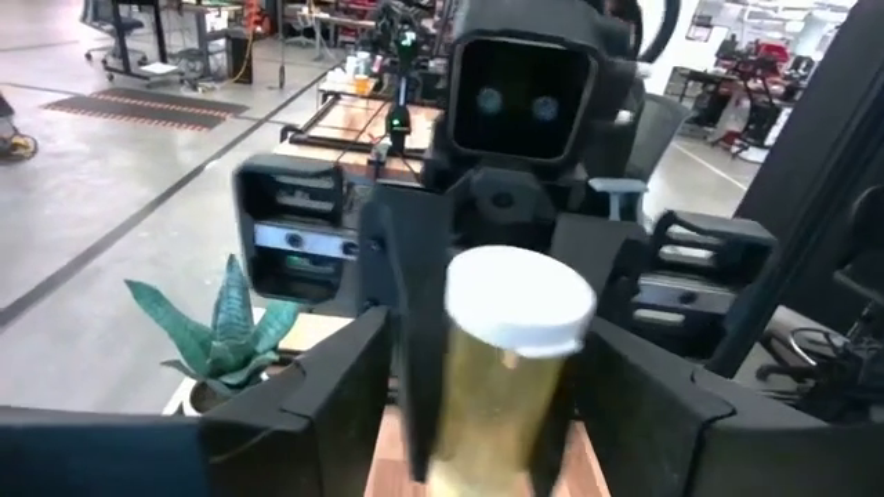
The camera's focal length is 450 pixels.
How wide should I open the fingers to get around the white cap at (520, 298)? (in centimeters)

2.7 cm.

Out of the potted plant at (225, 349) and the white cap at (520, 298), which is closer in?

The white cap.

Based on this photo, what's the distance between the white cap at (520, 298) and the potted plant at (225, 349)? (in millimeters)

472 mm.

